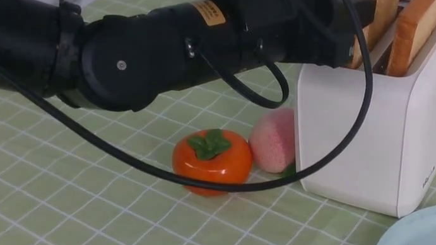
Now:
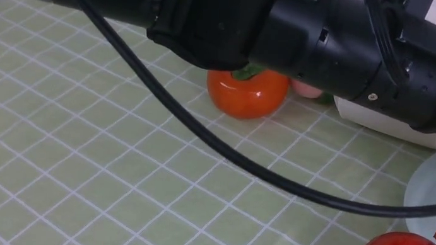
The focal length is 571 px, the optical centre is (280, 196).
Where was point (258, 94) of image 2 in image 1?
[223, 171]
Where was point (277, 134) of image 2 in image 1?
[243, 210]
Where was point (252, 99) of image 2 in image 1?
[217, 176]
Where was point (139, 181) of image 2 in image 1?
out of view
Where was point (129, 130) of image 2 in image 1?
[96, 214]
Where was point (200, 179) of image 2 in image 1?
out of view
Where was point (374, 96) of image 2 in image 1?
moved
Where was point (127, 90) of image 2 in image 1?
[93, 174]
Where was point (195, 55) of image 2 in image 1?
moved
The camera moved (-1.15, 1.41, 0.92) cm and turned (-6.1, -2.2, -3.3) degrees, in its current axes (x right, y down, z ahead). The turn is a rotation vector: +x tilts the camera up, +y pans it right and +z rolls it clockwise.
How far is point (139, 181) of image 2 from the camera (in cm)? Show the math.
In image 1: out of view, so can't triangulate
Depth ≈ 60.5 cm
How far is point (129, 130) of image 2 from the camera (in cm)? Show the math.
In image 1: (96, 214)
Lens distortion: small
Corrected for the turn = (96, 214) rotated by (6.1, 2.2, 3.3) degrees = (120, 143)
Disparity in y = 143 − 130 = 13 px
Pixels from centre = 143 − 196 = -53 px
Depth = (focal length × move down − pixels from centre × move ahead) ÷ disparity = (571 × 1.41 − (-53) × 0.92) ÷ 13 = (805.11 − (-48.76)) ÷ 13 = 853.87 ÷ 13 = 65.7 cm
